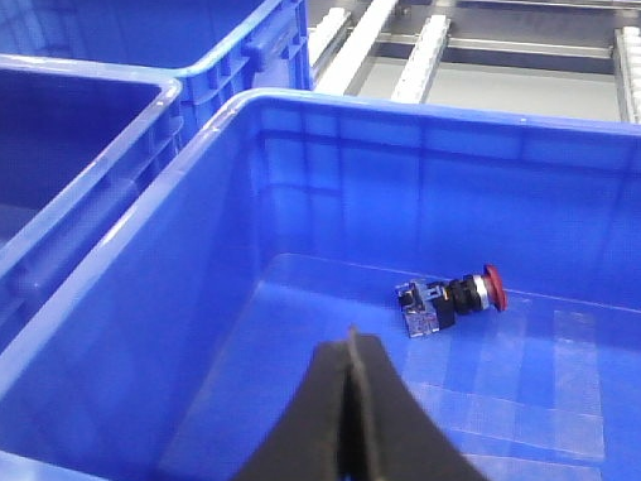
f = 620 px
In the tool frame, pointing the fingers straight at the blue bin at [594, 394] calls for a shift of 176 millimeters right and 201 millimeters down.
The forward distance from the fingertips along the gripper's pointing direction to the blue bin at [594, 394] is 271 millimeters.
